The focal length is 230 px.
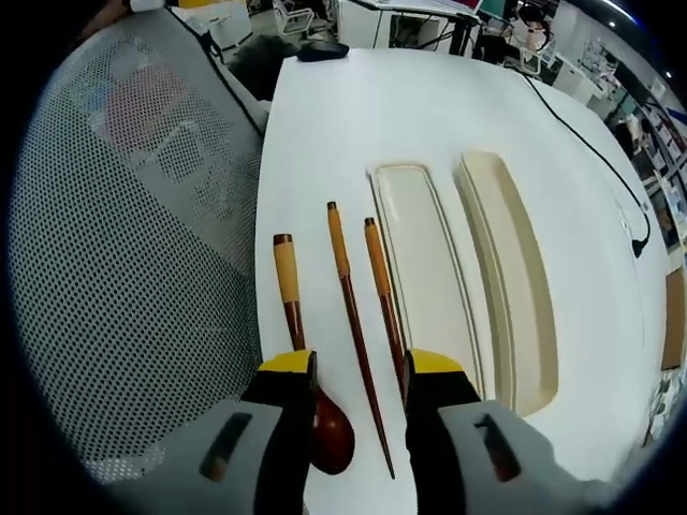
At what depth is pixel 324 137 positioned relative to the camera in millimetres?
221

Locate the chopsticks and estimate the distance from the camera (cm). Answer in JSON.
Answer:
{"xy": [346, 281], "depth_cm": 16.3}

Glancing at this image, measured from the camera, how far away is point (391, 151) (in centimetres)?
21.1

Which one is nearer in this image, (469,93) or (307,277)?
(307,277)

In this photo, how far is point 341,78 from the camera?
10.85 inches

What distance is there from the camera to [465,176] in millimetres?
186

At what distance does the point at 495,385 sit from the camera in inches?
5.10

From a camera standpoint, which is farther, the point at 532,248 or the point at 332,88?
the point at 332,88

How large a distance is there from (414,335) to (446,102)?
0.301 m

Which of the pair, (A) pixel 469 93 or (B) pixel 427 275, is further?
(A) pixel 469 93

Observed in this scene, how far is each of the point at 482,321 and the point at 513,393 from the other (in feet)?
0.218

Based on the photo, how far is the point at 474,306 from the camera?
0.507 ft

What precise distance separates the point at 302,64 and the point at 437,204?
37.0 centimetres

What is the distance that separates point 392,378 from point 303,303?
0.274ft

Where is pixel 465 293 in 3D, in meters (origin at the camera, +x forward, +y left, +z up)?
(0.158, -0.085, -0.033)

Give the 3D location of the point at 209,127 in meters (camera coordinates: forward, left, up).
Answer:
(0.165, 0.143, 0.122)

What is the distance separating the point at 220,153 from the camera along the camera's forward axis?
180mm

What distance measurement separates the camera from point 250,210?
212 millimetres
